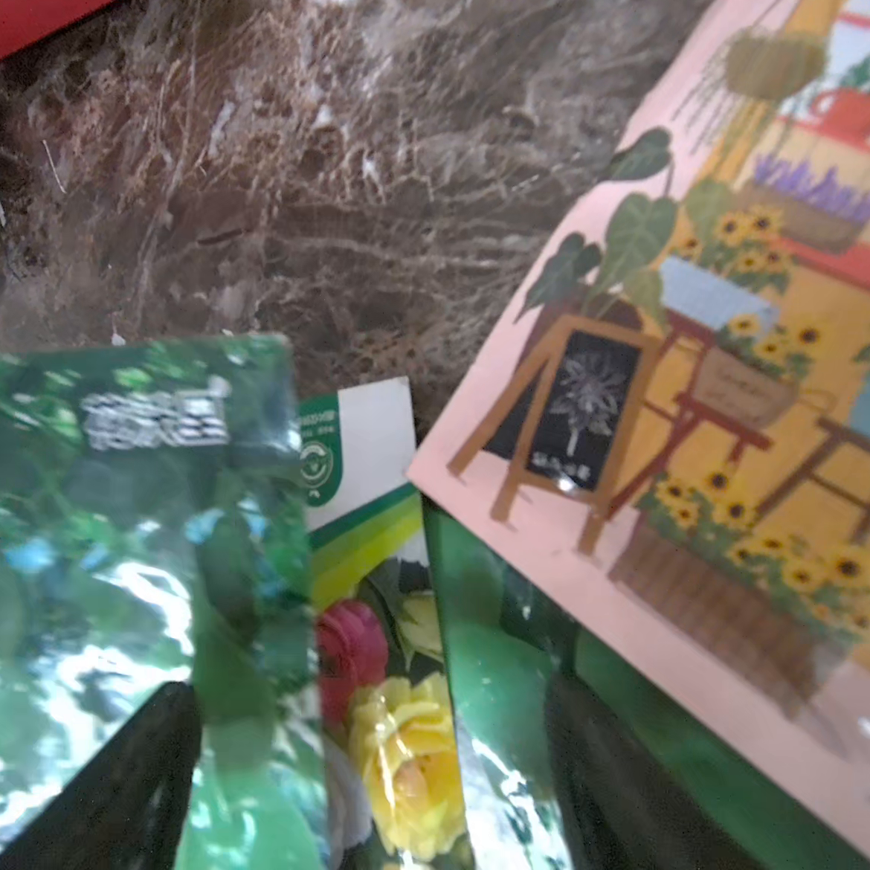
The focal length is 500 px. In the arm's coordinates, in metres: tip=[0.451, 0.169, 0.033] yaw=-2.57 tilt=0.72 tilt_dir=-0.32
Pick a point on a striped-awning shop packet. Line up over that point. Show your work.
Striped-awning shop packet: pixel (778, 366)
Going straight down, the gripper lands at: (406, 674)
Offset right in the picture ~ 0.065 m
Offset up in the picture ~ 0.057 m
Picture right, in the arm's axes = (cos(yaw), sin(yaw)) = (cos(-2.57), sin(-2.57)) = (-0.841, -0.541)
Picture up, in the arm's axes = (-sin(yaw), cos(yaw)) = (0.541, -0.841)
Move = offset right * picture right + offset up * picture up = 0.065 * (-0.841, -0.541) + 0.057 * (0.541, -0.841) = (-0.024, -0.083) m
Target = tip + move = (0.451, 0.169) + (-0.024, -0.083) = (0.427, 0.086) m
Distance to move = sqrt((-0.024)**2 + (-0.083)**2) = 0.086 m
Lined up before moving (within 0.02 m)? 0.086 >= 0.02, so no
